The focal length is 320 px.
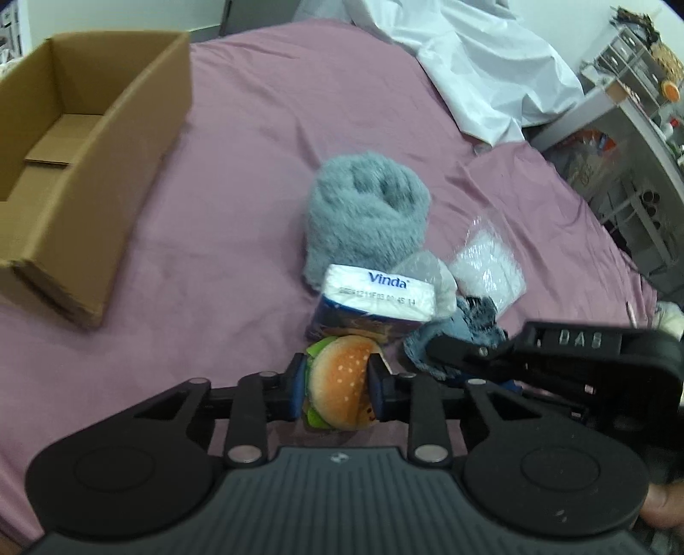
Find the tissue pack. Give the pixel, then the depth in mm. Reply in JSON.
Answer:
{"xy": [375, 295], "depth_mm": 135}

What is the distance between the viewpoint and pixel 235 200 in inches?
8.50

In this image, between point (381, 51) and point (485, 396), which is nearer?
point (485, 396)

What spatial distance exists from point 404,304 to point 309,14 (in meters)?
0.79

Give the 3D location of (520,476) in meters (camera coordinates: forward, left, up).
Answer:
(0.047, -0.036, -0.038)

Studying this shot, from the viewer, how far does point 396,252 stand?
6.92 inches

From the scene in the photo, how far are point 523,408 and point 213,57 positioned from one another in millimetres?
423

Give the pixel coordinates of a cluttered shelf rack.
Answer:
(632,128)

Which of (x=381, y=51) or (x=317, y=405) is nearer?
(x=317, y=405)

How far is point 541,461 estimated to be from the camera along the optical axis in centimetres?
4.9

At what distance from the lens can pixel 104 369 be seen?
5.65 inches

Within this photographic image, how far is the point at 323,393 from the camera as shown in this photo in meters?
0.13

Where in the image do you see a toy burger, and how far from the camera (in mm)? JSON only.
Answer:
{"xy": [340, 387], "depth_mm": 132}

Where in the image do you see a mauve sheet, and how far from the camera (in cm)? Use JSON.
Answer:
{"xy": [265, 128], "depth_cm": 25.1}

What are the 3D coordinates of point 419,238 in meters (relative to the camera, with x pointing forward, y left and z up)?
(0.179, -0.047, 0.027)

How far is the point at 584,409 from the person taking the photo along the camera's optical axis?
10.8cm

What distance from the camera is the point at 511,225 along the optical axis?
1.012 ft

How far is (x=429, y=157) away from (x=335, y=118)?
4.26 inches

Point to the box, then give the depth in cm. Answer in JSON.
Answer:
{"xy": [85, 171], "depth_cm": 10.4}

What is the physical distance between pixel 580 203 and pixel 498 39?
0.39 metres

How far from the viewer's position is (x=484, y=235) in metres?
0.24

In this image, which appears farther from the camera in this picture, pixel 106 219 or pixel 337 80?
pixel 337 80
